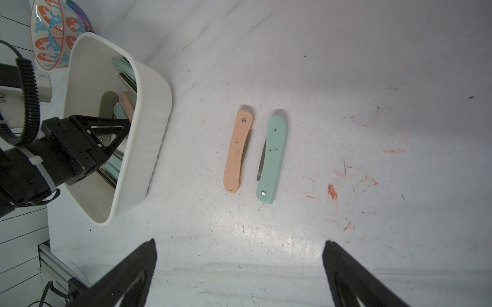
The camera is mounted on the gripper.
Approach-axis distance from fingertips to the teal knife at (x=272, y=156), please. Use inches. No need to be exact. About 4 inches.
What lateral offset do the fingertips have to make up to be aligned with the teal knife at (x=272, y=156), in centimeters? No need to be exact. 4 centimeters to the right, more or less.
